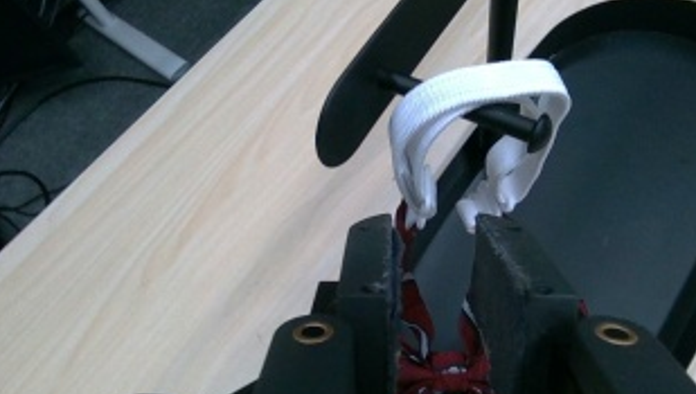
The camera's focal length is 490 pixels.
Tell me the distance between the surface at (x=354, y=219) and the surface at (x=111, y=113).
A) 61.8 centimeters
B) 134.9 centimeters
B
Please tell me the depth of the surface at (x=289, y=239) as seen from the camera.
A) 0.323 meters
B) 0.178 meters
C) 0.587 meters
A
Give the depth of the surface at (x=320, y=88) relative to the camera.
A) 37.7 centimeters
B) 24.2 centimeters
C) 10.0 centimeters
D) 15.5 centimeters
A
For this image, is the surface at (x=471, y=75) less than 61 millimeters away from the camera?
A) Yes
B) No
B
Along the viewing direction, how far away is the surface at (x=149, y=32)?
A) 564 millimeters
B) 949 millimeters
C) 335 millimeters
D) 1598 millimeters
D
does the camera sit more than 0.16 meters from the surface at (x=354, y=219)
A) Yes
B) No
A
